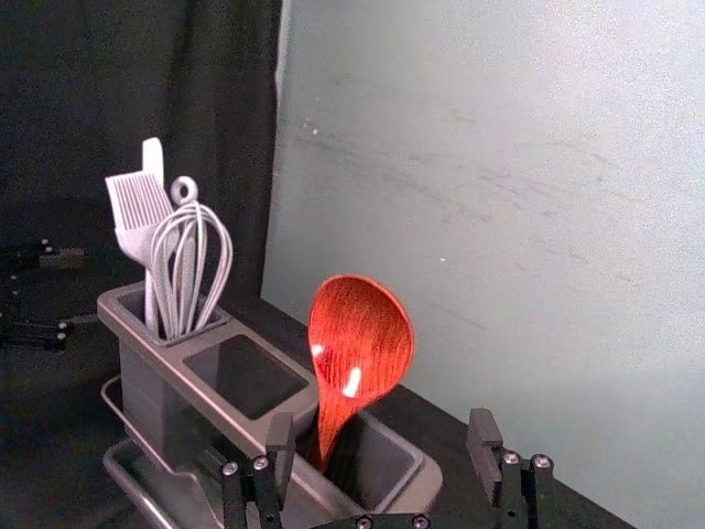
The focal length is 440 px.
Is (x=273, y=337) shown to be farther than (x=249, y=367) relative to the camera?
Yes

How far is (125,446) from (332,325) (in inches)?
9.23

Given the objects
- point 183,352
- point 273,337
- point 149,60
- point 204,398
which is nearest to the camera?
point 204,398

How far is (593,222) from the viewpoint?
619 millimetres

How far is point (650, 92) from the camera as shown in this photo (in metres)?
0.54

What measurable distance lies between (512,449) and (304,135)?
72.0cm

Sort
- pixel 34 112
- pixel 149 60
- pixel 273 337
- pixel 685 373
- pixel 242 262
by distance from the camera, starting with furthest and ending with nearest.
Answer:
pixel 242 262 > pixel 149 60 > pixel 34 112 > pixel 685 373 > pixel 273 337

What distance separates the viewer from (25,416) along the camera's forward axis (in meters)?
0.37

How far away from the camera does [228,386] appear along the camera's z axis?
0.24 metres

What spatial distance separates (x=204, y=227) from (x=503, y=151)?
0.55m

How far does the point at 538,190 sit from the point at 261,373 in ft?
1.79

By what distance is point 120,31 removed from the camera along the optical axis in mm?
684

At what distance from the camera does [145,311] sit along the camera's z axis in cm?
28.9

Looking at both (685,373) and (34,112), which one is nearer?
(685,373)

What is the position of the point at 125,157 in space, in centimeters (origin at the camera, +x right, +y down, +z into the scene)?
(-41.6, -19.9, 79.0)

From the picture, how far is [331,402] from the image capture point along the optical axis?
230mm

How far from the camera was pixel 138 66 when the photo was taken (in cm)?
72.4

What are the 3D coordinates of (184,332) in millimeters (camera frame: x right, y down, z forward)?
(-106, 42, 274)

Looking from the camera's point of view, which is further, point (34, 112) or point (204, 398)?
point (34, 112)

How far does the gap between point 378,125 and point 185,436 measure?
0.62 meters

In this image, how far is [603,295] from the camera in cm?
63.7

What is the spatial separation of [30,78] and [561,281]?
0.86 meters

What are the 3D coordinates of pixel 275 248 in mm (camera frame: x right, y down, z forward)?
(-174, -39, 999)
